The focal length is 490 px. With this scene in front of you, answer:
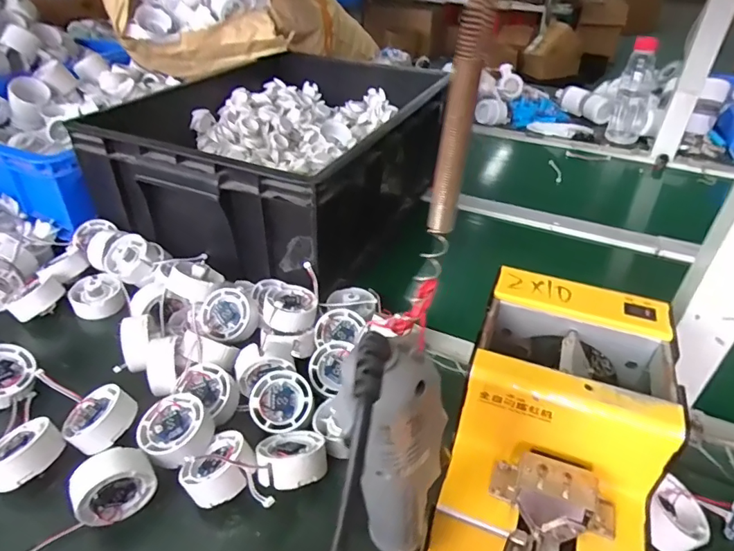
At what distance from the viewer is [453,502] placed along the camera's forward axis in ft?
1.018

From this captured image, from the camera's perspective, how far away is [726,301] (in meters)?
0.363

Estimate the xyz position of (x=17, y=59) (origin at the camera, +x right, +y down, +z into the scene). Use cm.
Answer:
(-65.6, -40.5, 92.6)

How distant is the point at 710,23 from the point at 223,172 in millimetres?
840

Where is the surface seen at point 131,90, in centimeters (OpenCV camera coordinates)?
(-41.6, -32.8, 87.3)

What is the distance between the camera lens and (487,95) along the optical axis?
43.98 inches

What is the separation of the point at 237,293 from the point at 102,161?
254 mm

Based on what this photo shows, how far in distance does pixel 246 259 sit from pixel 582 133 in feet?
2.595

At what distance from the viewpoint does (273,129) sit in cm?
77.9

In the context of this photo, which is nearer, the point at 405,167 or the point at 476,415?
the point at 476,415

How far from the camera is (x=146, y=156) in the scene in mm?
547

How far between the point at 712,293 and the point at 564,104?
36.42 inches

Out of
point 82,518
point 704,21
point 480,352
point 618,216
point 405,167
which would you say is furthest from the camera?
point 618,216

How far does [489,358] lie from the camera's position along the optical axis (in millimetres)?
311

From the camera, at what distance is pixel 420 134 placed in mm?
757

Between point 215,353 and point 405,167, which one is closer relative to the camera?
point 215,353

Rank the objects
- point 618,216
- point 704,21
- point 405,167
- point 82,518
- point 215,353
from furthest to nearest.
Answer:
point 618,216 > point 704,21 > point 405,167 > point 215,353 > point 82,518

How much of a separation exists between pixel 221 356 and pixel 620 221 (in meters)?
0.980

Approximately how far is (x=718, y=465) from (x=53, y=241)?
0.773 metres

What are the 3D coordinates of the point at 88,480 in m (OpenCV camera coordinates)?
(-0.202, 0.148, 0.357)

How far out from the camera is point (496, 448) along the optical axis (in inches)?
13.08

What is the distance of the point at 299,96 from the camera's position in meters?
0.858
